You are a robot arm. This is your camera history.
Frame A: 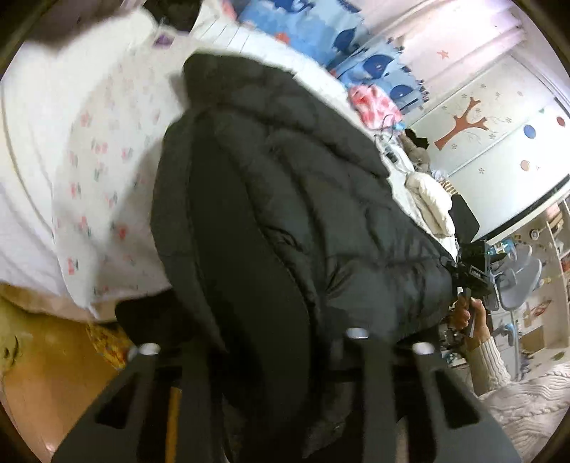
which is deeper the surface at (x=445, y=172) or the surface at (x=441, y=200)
The surface at (x=445, y=172).
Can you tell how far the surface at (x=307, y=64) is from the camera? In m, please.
0.866 metres.
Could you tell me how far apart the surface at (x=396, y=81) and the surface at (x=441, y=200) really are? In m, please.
1.077 metres.
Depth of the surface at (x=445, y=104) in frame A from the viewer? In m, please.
1.401 metres.
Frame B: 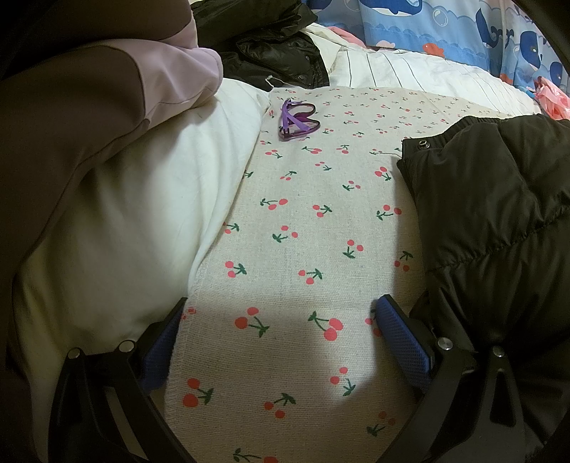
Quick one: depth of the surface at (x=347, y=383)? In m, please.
0.074 metres.
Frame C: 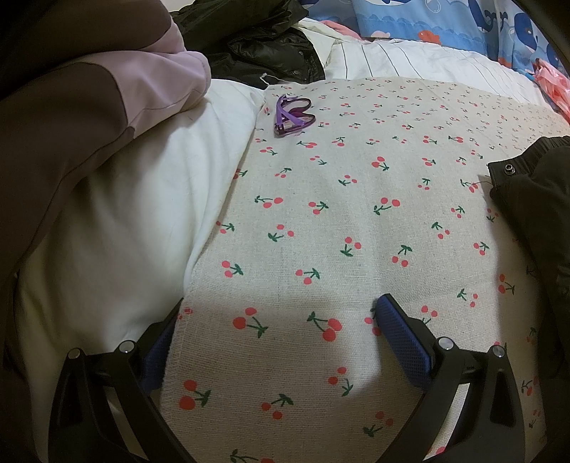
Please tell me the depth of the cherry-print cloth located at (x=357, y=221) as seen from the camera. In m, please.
0.121 metres.
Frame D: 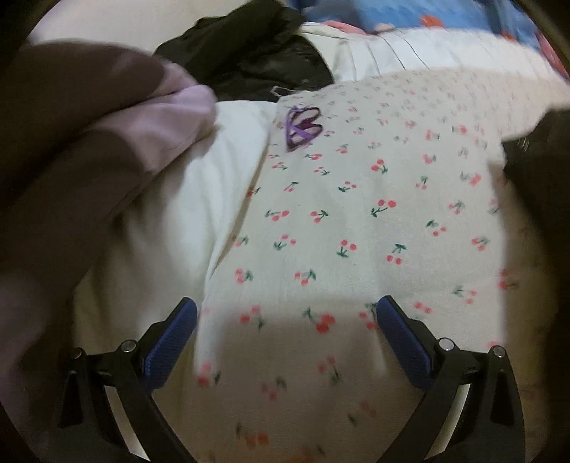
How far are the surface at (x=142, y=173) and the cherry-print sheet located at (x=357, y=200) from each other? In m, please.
0.137 metres.
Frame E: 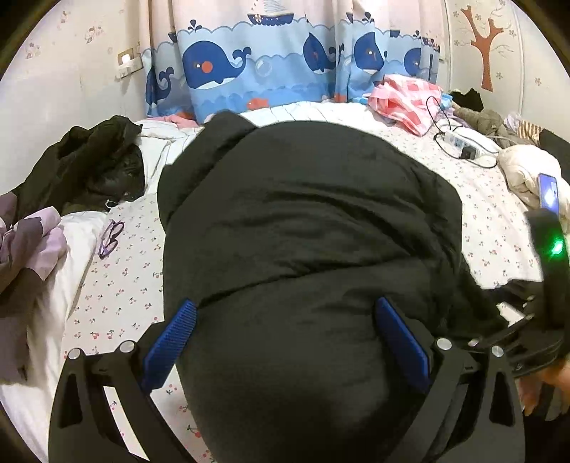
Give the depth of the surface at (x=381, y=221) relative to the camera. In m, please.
0.130 metres.
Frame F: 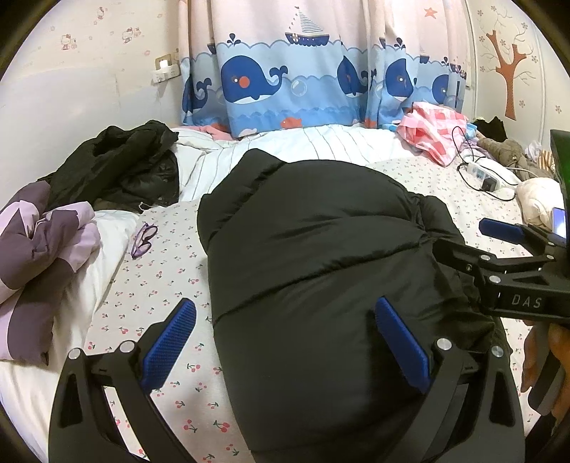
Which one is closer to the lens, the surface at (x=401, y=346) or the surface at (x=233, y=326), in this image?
The surface at (x=401, y=346).
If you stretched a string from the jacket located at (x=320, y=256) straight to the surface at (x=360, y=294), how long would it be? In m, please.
0.040 metres.
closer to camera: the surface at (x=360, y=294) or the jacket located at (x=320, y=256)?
The surface at (x=360, y=294).
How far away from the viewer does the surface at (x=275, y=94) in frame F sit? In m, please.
0.833 metres.
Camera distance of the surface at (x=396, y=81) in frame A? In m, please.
1.193 metres.
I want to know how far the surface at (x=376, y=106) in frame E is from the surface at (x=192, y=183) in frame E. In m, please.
0.806 metres.
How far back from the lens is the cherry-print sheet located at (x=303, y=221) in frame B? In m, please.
0.131 metres.
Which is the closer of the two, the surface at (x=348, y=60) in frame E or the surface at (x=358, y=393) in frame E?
The surface at (x=358, y=393) in frame E.
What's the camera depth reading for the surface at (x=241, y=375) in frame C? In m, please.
0.079 metres.
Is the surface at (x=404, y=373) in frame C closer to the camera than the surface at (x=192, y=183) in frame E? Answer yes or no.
Yes.
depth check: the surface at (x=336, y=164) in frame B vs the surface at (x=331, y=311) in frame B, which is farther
The surface at (x=336, y=164) in frame B.
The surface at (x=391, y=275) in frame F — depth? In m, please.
0.135 metres.
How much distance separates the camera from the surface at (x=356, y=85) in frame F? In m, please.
0.885 metres.
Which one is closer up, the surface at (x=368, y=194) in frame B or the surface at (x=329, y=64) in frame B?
The surface at (x=368, y=194) in frame B.
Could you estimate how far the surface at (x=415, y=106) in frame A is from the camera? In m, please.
1.464 metres.
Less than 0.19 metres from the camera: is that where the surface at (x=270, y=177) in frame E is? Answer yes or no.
Yes.
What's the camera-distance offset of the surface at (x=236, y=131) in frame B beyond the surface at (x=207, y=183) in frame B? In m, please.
0.037 metres.
